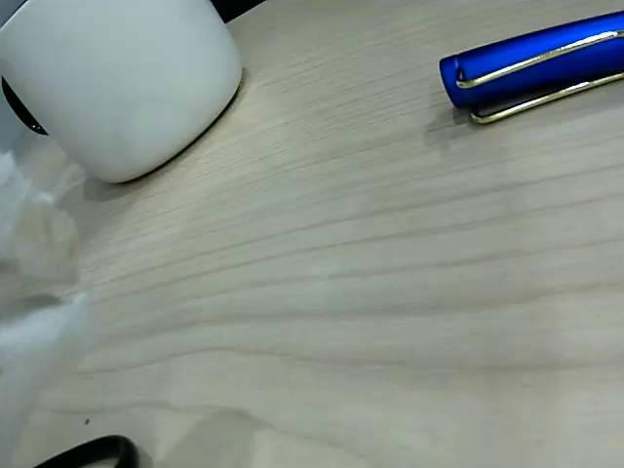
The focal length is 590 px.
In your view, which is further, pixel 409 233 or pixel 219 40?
pixel 219 40

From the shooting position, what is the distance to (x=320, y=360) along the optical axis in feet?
0.21

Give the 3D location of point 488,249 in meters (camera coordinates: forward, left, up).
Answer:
(0.062, -0.017, 0.000)

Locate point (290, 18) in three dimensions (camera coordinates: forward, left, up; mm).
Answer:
(144, 13, 61)

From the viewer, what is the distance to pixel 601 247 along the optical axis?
54mm

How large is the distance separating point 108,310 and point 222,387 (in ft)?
0.13

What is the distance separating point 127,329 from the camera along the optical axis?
0.09 m

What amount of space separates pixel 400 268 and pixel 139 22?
7.0 cm

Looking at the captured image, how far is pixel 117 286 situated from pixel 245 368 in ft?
0.14

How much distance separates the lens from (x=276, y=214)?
0.291ft

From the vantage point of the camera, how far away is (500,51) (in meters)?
0.07

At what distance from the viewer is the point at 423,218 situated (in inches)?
2.80

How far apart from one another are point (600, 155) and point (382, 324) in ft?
0.11

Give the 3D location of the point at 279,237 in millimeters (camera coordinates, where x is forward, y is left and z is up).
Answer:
(84, 9, 1)

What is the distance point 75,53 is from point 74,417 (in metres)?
0.07

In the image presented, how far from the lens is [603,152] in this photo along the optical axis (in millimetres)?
63

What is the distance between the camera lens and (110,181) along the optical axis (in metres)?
0.13

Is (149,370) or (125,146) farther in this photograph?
(125,146)

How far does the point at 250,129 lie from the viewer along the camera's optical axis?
4.52 inches

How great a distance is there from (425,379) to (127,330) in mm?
54

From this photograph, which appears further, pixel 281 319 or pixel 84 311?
pixel 84 311
